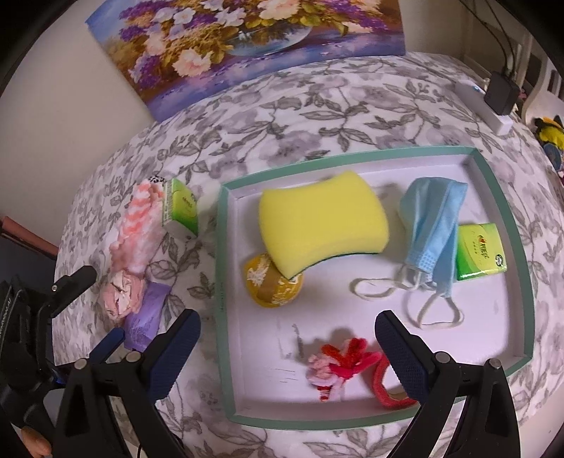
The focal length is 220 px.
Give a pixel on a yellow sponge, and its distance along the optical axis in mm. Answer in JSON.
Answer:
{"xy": [322, 220], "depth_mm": 158}

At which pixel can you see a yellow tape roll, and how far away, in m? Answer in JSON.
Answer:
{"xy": [271, 285], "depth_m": 0.175}

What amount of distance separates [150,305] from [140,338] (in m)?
0.04

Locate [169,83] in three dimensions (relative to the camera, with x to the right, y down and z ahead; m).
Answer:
(-0.248, -0.353, 0.311)

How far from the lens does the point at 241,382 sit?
0.17m

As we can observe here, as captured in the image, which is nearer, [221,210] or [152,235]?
[221,210]

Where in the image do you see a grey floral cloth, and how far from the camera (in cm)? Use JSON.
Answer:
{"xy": [317, 106], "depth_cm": 26.0}

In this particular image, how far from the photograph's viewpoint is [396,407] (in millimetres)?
121

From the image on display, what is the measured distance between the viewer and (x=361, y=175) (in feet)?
0.67

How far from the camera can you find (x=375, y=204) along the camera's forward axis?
0.16 metres

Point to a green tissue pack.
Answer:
(479, 252)

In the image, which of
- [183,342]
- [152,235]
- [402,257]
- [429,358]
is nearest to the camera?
[429,358]

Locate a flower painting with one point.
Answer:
(246,42)

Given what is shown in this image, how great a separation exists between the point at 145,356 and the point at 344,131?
0.28m

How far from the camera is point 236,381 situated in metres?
0.17

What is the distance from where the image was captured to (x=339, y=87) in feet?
0.86

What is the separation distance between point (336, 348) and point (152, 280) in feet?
0.76

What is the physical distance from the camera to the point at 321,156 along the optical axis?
0.23 m

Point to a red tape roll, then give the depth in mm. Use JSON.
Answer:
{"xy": [384, 384], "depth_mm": 141}

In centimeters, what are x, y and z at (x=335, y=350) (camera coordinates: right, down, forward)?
(3.9, 8.0, 15.4)

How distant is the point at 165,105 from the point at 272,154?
0.35 meters

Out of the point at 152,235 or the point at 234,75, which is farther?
the point at 234,75

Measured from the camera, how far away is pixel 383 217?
0.509 ft
